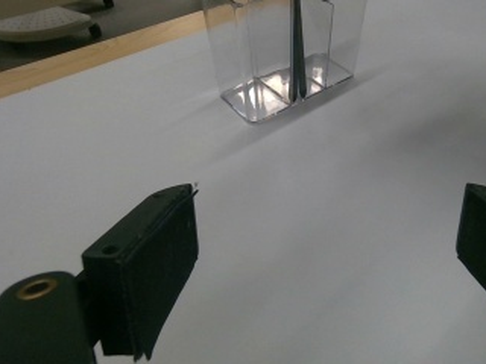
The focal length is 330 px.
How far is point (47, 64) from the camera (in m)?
0.381
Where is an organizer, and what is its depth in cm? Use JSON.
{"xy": [284, 41], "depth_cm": 24.7}
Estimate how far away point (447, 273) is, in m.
0.199
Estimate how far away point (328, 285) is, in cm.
19.4
